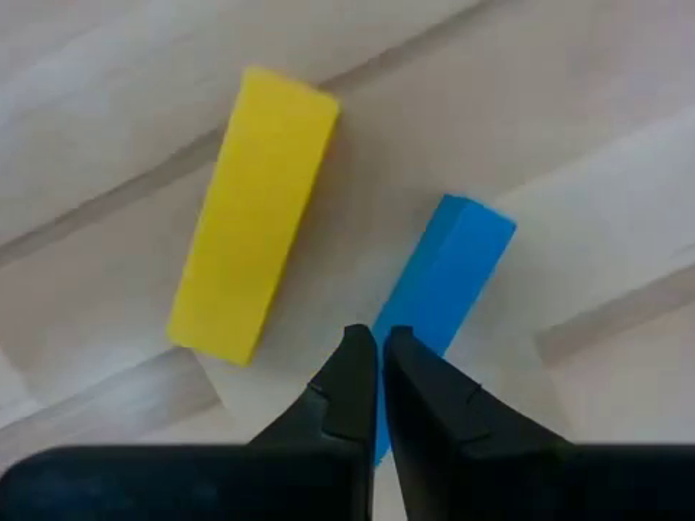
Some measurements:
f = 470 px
Please tell me the depth of the spot at (136, 381) as seen from the camera. Report lengths in mm. Digits only.
Answer: 143
Distance from camera to the spot at (595, 178): does it exceed 200 millimetres?
Answer: No
Kindly provide the distance between the spot at (419, 39) and the spot at (148, 397). Report lengths in mm. Digits only.
Answer: 132
Guess how far the spot at (419, 39) is from the lens. Report lengths in mm. Digits only.
Answer: 126
Camera distance of the spot at (84, 25) in mm? Digits only.
Answer: 122
I'd like the distance from the camera to the spot at (201, 138). Report lengths in mm. Digits only.
Answer: 129
